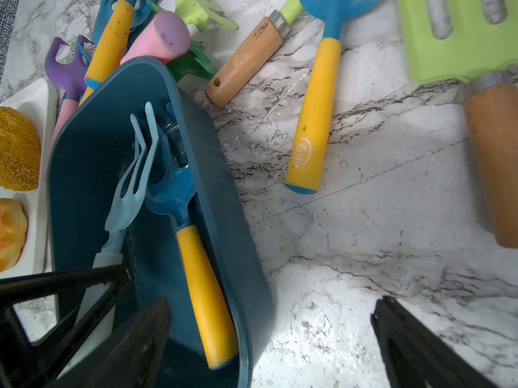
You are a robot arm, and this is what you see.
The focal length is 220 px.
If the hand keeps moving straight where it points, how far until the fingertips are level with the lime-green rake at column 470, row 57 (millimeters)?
94 millimeters along the approach axis.

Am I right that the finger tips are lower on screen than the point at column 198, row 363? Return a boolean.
False.

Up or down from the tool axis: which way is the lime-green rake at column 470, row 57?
You'd move up.

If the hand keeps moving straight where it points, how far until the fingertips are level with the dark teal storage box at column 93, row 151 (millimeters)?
151 millimeters along the approach axis.

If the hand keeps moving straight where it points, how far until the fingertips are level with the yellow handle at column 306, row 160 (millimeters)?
79 millimeters along the approach axis.

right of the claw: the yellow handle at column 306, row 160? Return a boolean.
True

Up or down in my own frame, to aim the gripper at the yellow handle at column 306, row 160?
Go up.

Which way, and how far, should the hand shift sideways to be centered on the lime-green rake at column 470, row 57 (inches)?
Best guess: 4.9 inches right.

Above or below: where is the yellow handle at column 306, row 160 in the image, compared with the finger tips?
The yellow handle at column 306, row 160 appears above the finger tips in the image.

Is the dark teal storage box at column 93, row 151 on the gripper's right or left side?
That's left.

